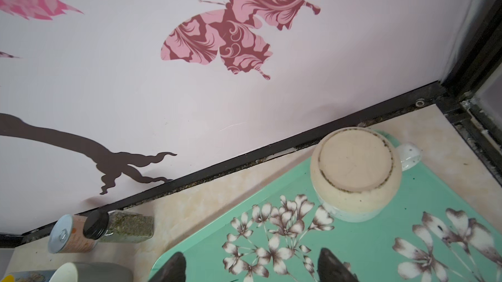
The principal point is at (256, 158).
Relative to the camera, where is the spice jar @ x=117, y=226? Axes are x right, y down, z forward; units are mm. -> -229, 117, 320
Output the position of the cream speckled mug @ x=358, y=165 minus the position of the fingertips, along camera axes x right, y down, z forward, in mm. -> 107, -40, 88
